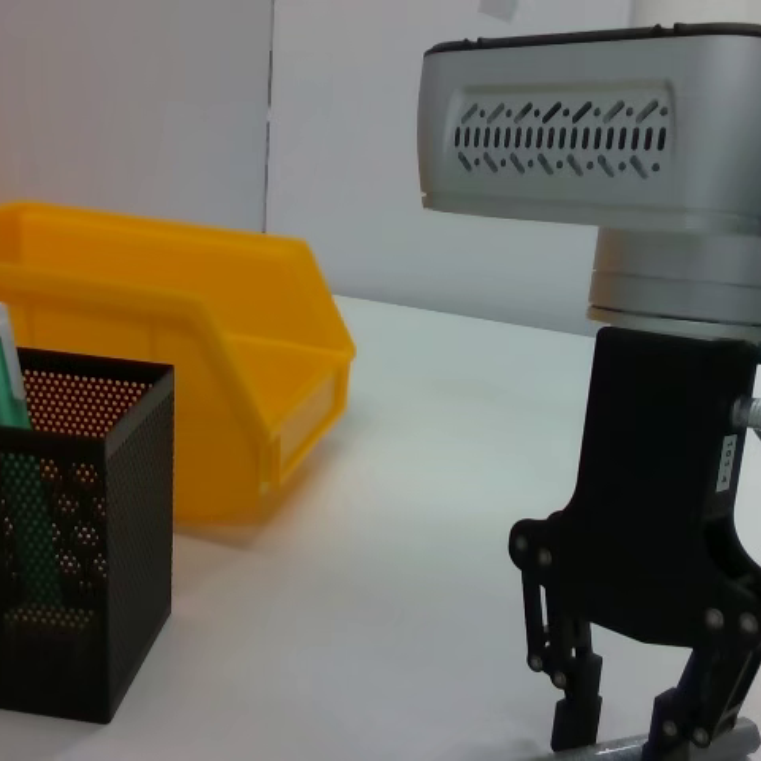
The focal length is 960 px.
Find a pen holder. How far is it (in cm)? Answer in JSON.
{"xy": [34, 541], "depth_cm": 31.8}
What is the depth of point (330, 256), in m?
0.928
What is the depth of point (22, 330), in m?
0.456
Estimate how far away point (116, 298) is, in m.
0.434
